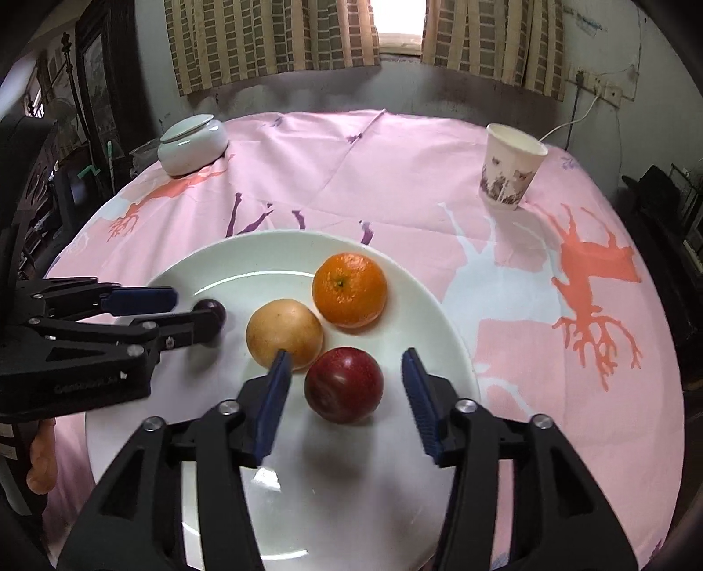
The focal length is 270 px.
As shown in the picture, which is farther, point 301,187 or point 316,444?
point 301,187

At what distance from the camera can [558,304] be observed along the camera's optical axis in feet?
0.562

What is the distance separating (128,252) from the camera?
26.3 cm

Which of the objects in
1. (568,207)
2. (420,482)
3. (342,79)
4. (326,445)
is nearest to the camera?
(420,482)

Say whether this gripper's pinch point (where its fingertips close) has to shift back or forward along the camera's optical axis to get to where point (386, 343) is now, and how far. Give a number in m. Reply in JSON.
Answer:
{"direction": "forward", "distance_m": 0.037}

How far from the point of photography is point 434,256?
0.724 ft

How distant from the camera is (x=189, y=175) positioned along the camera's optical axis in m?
0.389

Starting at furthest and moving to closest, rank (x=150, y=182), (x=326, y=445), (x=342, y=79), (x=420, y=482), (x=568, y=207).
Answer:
(x=342, y=79)
(x=150, y=182)
(x=568, y=207)
(x=326, y=445)
(x=420, y=482)

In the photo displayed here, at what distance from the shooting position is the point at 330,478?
0.393ft

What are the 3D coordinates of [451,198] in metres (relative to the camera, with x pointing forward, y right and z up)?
(0.274, 0.115, 0.098)

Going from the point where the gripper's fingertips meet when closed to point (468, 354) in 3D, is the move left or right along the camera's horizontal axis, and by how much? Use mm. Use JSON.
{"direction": "right", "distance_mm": 63}

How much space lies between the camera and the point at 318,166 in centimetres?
34.0

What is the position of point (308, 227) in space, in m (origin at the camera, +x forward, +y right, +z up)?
(0.255, -0.038, 0.057)

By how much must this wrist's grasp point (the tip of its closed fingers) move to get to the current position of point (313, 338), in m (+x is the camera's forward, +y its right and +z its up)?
(0.020, -0.020, 0.008)

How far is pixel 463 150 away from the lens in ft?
1.151

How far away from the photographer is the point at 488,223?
0.244 meters

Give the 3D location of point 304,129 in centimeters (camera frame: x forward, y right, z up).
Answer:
(43.3, -8.0, 29.0)

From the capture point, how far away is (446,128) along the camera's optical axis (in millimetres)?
407

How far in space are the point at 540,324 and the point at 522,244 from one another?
9.0cm

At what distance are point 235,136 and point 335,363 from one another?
541mm

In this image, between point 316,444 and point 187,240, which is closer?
point 316,444

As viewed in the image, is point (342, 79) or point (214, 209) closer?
point (214, 209)

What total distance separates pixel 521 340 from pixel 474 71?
2.635ft

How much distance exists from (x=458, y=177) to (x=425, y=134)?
14.6 centimetres

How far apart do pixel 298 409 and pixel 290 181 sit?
0.896 feet

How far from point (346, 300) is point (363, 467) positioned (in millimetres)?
95

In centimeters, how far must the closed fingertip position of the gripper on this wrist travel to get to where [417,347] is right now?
4.7
